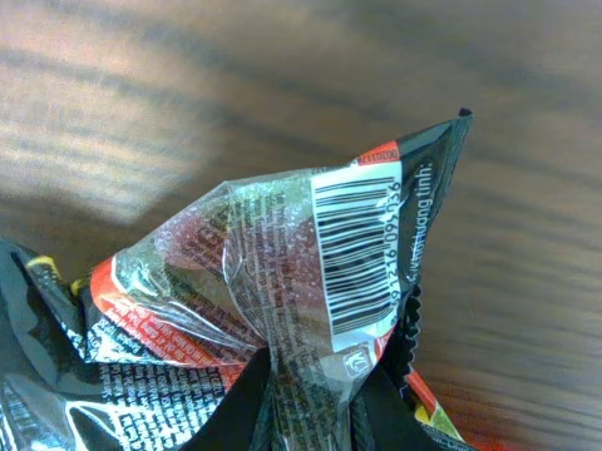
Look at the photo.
From the lens, pixel x=578, y=256 is about 0.112 meters away.
distance from pixel x=137, y=421 to pixel x=511, y=216 is roughly 0.107 meters
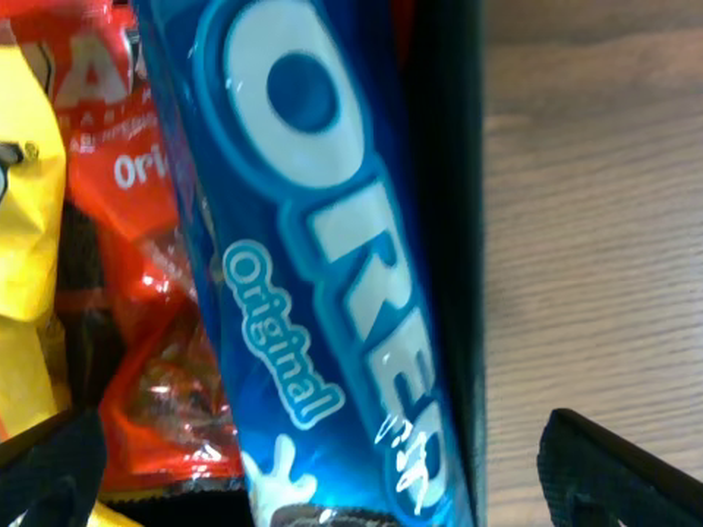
From the lens, pixel x=9, y=204 is about 0.101 meters away.
distance from pixel x=9, y=204 to pixel x=640, y=56 is roughly 0.182 meters
